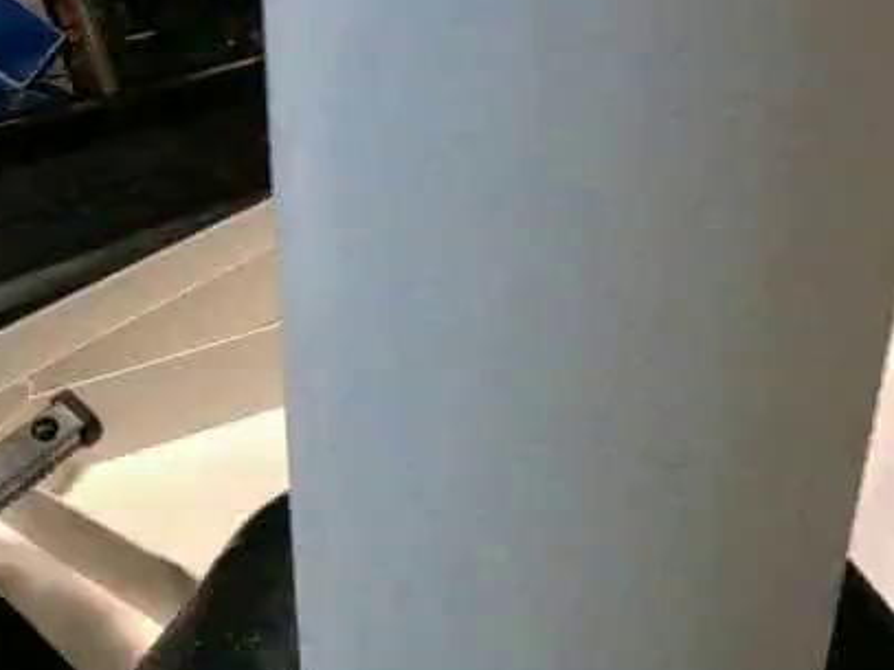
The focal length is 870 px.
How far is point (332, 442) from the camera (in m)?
0.06
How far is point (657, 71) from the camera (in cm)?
5.0
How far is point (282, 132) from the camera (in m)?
0.06
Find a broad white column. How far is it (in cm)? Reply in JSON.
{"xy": [618, 420], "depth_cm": 5.6}
